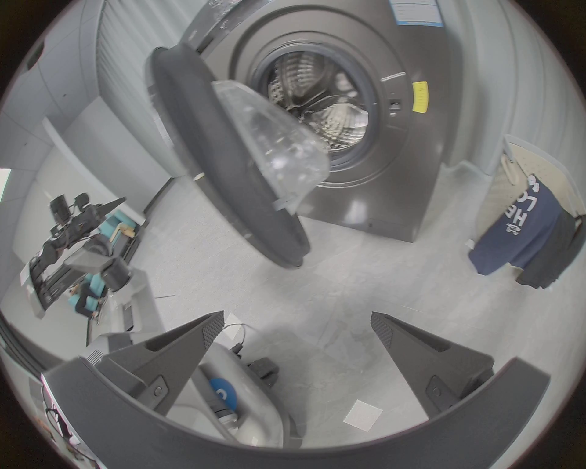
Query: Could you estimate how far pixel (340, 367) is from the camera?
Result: Close to 39.2 cm.
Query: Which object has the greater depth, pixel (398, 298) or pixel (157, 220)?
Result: Looks like pixel (157, 220).
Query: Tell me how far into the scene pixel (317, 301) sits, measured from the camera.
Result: Maybe 54.2 cm.
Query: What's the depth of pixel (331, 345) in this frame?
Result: About 44.2 cm from the camera.
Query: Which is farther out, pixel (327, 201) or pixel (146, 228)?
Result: Pixel (146, 228), it's more distant.
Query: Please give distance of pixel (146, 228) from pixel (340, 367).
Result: roughly 311.4 cm
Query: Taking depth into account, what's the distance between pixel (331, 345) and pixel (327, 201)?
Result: 48.7 cm
